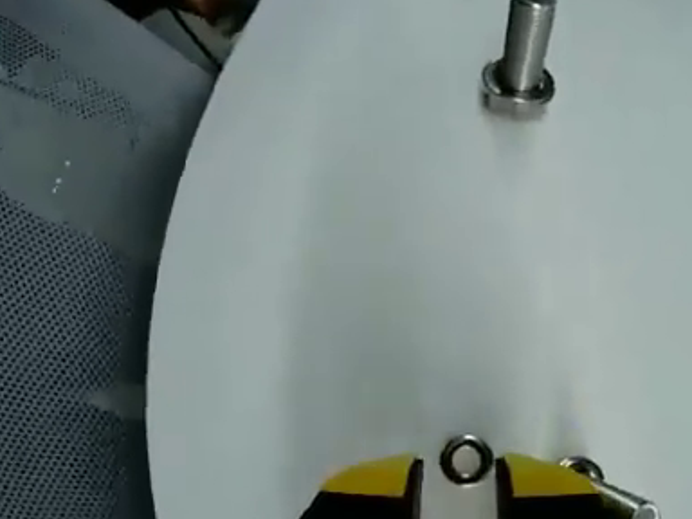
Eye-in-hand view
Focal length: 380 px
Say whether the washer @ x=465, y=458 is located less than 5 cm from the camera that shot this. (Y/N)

N.

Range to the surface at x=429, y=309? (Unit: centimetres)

14.4 cm or so.

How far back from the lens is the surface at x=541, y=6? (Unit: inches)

Somewhere near 4.4 in.

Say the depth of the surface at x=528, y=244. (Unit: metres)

About 0.144 m.

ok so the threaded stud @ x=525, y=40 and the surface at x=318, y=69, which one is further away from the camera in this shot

The surface at x=318, y=69, by depth.

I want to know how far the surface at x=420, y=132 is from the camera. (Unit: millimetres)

Somewhere near 178 mm.

